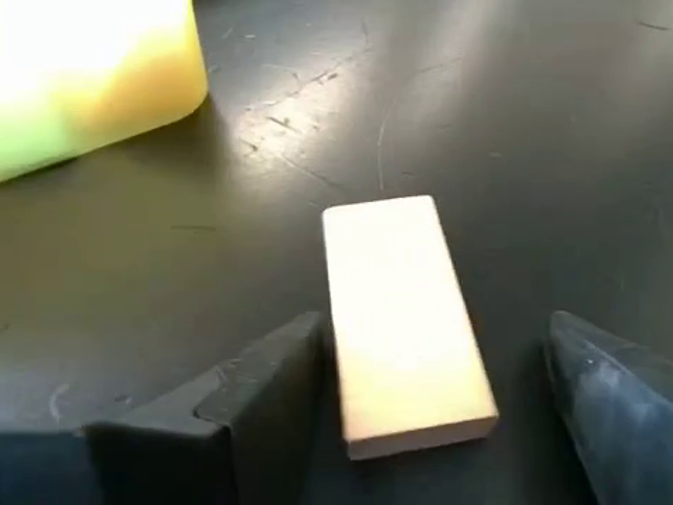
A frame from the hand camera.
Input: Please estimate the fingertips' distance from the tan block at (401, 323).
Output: 0.018 m
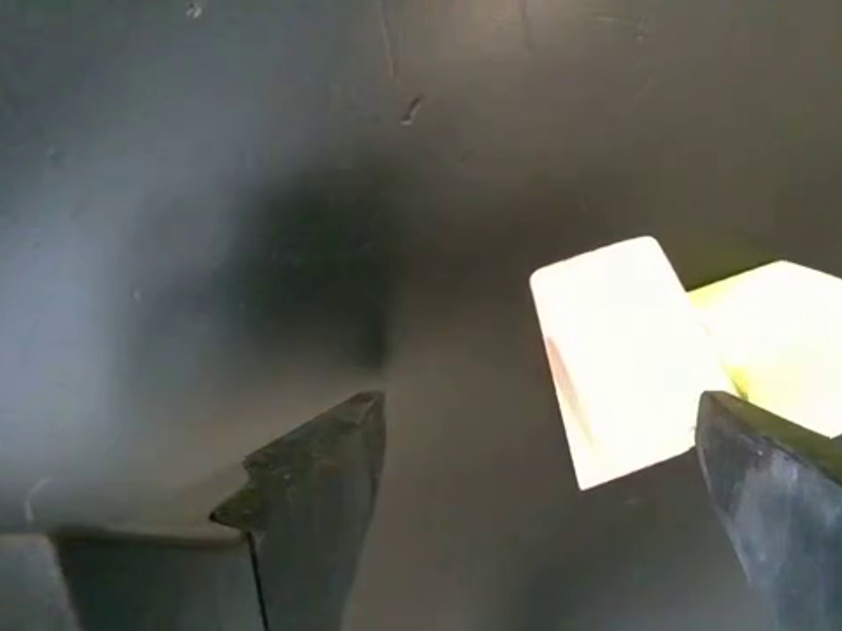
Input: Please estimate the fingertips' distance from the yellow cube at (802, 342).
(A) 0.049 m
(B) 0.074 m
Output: (A)
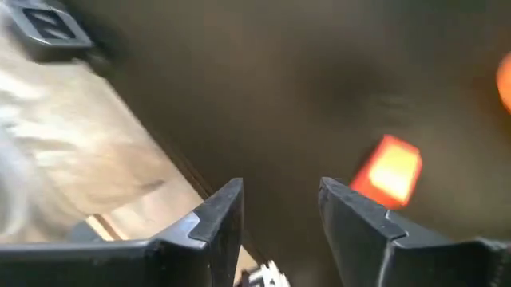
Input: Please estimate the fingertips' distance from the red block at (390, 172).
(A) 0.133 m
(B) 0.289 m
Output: (A)
